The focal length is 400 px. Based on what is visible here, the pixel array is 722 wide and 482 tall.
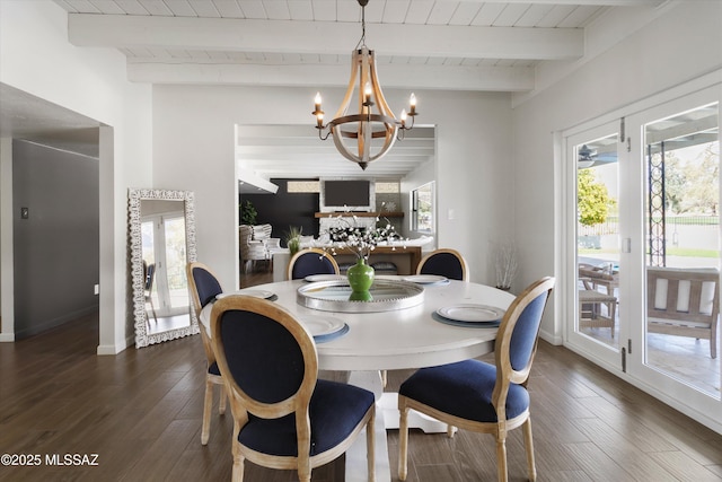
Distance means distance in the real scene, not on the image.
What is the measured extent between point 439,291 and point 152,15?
2.89 meters

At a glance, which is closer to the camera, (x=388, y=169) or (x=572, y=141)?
(x=572, y=141)

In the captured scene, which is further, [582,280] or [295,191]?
[295,191]

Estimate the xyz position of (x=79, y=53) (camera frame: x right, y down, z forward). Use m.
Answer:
(-2.22, -1.47, 3.17)

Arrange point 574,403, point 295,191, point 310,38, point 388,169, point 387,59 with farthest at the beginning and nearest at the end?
1. point 295,191
2. point 388,169
3. point 387,59
4. point 310,38
5. point 574,403

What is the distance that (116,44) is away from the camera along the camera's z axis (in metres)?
3.04

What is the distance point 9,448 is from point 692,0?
4433 millimetres

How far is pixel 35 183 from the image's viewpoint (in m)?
4.32

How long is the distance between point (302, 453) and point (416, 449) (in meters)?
0.97

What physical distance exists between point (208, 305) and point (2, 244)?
11.4ft

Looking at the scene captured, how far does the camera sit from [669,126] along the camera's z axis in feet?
8.50

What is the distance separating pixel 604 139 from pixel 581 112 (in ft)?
1.00

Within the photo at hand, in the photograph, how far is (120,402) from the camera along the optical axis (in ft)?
8.53

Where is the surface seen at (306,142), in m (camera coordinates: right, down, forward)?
(-0.91, -1.63, 6.70)

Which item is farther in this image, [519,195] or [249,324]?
[519,195]

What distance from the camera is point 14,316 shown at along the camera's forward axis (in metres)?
4.04

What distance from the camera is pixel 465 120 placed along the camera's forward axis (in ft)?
14.5

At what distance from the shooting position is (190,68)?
3.83 meters

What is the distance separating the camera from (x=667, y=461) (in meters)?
1.92

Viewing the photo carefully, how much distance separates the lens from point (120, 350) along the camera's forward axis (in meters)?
3.64

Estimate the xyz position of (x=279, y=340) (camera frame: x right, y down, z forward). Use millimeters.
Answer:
(-252, 306, 1241)

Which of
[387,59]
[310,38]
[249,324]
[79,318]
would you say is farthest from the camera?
[79,318]

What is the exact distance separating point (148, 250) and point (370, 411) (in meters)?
3.18
